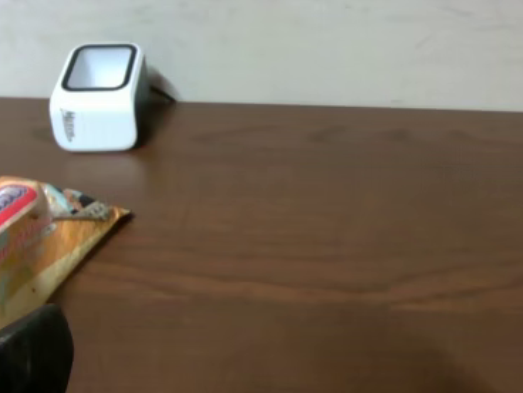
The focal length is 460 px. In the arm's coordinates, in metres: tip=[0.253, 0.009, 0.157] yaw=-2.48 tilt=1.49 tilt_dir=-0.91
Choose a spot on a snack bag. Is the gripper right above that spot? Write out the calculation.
Snack bag: pixel (30, 228)
Where the gripper would land: below the picture
Gap right in the picture ≈ -0.178 m
Gap up in the picture ≈ 0.183 m
Picture right, in the arm's axes = (cos(yaw), sin(yaw)) = (cos(-2.48), sin(-2.48)) = (-0.789, -0.614)
Picture up, in the arm's axes = (-sin(yaw), cos(yaw)) = (0.614, -0.789)
Move = gap right * picture right + gap up * picture up = -0.178 * (-0.789, -0.614) + 0.183 * (0.614, -0.789) = (0.253, -0.035) m
New position = tip + move = (0.253, 0.009) + (0.253, -0.035) = (0.506, -0.026) m
Length of the move = sqrt(0.253^2 + (-0.035)^2) = 0.255 m
Lined up (within 0.02 m)? 0.255 >= 0.02, so no
